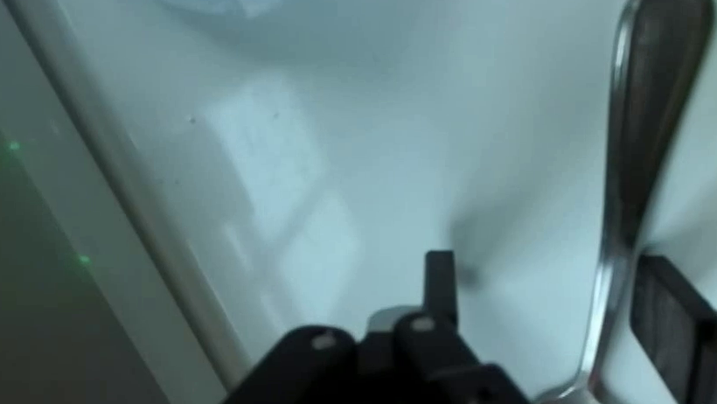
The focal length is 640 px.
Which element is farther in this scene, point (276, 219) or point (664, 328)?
point (276, 219)

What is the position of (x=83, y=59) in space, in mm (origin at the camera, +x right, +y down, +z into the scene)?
(-68, -35, 170)

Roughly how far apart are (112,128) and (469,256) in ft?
0.328

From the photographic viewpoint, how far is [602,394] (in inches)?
7.02

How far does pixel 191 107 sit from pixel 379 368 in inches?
3.49

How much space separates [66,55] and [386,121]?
0.265 ft

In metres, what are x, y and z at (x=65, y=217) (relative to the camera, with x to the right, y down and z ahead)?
(-0.073, 0.004, 0.170)

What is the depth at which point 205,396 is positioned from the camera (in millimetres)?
202

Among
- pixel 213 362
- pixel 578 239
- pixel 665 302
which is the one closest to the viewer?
pixel 665 302

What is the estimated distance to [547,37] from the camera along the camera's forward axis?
143 millimetres

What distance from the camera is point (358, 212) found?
0.564 feet

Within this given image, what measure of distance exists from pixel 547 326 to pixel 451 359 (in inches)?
2.86

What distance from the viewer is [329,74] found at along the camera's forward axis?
0.158 m

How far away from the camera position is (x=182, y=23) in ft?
0.530

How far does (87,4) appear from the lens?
165mm

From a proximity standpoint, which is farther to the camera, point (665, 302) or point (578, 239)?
point (578, 239)

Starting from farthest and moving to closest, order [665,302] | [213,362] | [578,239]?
[213,362]
[578,239]
[665,302]

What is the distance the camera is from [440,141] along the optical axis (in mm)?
159

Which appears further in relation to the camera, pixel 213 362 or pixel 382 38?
pixel 213 362

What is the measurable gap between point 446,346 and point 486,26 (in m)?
0.074

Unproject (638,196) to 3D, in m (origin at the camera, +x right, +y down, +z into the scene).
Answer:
(0.068, -0.001, 0.149)

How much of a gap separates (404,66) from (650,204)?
0.069 metres

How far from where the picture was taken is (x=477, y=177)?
0.525 feet
